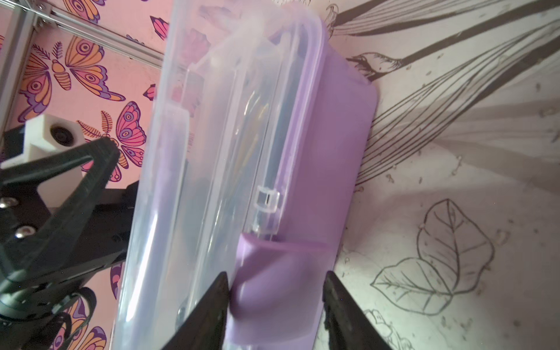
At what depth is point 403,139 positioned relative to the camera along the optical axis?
4.85 inches

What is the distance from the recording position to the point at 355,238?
0.140 meters

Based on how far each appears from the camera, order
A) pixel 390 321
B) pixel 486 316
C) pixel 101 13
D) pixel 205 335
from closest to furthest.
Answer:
1. pixel 205 335
2. pixel 486 316
3. pixel 390 321
4. pixel 101 13

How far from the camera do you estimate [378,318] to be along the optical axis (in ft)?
0.394

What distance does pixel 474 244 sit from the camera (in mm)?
92

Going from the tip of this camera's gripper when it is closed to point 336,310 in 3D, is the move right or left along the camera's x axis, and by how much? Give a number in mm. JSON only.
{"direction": "right", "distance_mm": 23}

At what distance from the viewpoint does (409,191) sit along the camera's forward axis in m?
0.116

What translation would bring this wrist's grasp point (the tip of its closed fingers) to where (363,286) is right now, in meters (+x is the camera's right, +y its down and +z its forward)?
(0.058, 0.021, 0.035)

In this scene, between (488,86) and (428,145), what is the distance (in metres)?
0.034

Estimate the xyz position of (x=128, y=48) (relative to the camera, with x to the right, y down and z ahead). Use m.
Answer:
(-0.422, -0.330, 0.564)

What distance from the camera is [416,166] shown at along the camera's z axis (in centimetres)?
11.6

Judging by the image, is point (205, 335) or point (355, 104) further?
point (355, 104)

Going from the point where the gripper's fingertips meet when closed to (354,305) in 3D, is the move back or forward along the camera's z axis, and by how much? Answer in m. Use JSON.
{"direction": "back", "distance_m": 0.023}

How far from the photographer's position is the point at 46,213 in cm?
12.1

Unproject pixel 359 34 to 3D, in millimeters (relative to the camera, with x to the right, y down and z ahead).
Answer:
(70, -106, 163)

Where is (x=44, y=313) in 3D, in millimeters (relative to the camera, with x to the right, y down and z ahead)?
(-190, 110, 162)

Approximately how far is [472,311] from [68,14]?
82.9 centimetres

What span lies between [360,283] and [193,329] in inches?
4.37

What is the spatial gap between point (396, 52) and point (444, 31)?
0.026 m

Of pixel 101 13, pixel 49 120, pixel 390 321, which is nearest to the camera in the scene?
pixel 390 321

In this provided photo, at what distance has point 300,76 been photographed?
99 mm

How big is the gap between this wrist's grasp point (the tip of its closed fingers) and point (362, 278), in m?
0.071

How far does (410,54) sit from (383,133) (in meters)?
0.049

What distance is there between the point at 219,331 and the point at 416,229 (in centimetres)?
11.2

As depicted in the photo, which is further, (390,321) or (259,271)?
(390,321)

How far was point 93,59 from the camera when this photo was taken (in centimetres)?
53.6

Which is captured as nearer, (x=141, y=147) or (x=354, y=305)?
(x=354, y=305)
